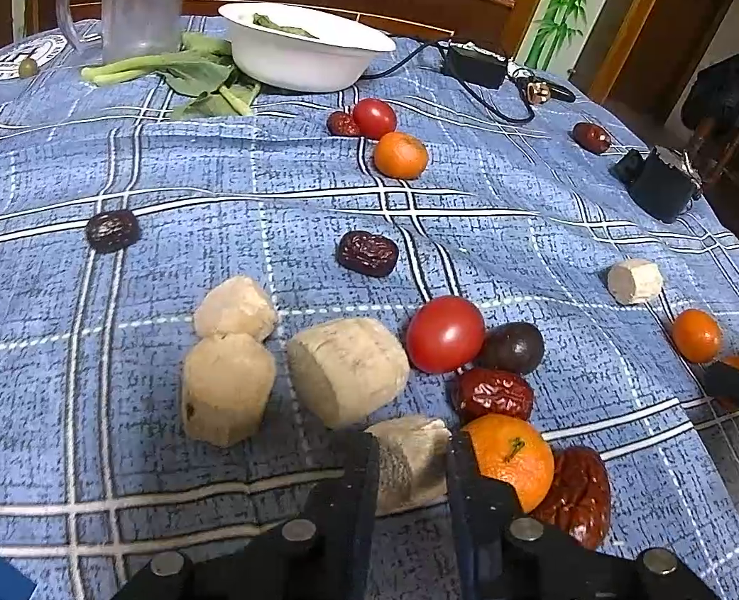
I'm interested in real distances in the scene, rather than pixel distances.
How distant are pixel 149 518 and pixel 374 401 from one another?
0.08 meters

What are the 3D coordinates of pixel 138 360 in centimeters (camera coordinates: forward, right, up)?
(14.6, -8.7, -2.1)

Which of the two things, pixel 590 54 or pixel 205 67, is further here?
pixel 590 54

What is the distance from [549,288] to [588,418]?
7.9cm

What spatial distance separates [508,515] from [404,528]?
5.8 cm

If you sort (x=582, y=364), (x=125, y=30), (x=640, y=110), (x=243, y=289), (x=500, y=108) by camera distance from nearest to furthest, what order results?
1. (x=243, y=289)
2. (x=582, y=364)
3. (x=125, y=30)
4. (x=500, y=108)
5. (x=640, y=110)

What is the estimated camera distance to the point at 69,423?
12.5 centimetres

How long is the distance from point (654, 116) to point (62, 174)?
16.442 feet

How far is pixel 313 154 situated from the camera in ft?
0.84

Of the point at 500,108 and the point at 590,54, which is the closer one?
the point at 500,108

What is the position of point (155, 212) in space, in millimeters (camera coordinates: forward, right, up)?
(199, -108, 45)

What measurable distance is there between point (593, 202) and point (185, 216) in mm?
284

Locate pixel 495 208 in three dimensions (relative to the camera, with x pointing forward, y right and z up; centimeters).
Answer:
(25.2, 7.5, 5.6)

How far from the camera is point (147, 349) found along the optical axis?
151 millimetres

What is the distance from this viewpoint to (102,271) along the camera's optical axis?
0.17m

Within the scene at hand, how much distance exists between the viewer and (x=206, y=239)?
19.6 cm

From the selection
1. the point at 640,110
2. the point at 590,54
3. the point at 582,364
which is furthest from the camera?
the point at 640,110

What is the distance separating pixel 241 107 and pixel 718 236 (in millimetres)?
437

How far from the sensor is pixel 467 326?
161 millimetres

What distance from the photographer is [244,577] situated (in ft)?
0.20

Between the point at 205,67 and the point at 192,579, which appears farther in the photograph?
the point at 205,67

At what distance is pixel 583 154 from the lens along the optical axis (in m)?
0.39

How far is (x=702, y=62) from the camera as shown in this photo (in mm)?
3152
